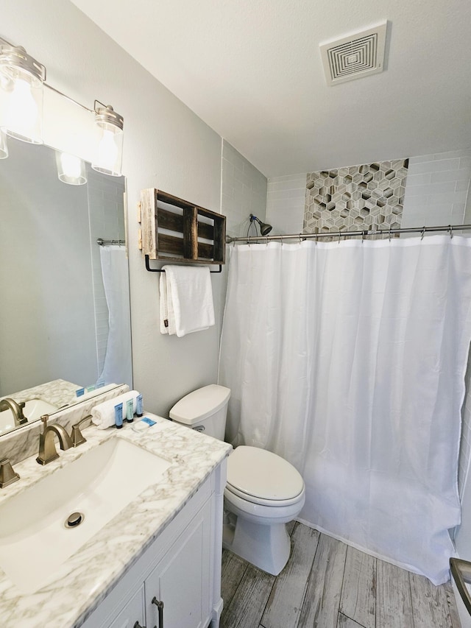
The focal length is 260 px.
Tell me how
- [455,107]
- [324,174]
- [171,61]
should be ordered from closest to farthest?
[171,61]
[455,107]
[324,174]

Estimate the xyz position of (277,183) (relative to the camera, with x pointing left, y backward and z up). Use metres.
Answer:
(-0.37, -2.30, 1.14)

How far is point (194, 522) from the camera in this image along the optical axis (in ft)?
2.81

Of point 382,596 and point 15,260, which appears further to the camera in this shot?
point 382,596

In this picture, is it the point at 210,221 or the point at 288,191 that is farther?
the point at 288,191

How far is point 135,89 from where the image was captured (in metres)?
1.12

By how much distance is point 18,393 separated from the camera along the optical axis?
34.0 inches

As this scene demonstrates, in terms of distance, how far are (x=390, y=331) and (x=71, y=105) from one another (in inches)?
68.6

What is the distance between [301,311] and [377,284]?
446 millimetres

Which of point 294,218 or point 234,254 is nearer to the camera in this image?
point 234,254

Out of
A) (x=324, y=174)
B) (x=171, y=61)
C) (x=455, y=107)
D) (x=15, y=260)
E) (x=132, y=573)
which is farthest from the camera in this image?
(x=324, y=174)

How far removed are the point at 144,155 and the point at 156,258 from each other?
472mm

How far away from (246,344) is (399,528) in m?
1.35

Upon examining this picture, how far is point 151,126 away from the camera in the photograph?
3.96 ft

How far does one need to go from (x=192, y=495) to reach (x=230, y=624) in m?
0.93

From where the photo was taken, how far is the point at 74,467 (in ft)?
2.81

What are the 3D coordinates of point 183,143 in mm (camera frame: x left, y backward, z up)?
(275, -1391, 900)

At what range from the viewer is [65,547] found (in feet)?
2.35

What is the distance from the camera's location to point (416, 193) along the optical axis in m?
1.86

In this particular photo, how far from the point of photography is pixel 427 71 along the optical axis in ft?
3.62

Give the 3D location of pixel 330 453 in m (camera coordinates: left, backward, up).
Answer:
(-0.60, -1.67, -0.88)

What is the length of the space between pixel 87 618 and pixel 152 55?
1751 millimetres

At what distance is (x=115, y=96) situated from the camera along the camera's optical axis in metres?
1.05
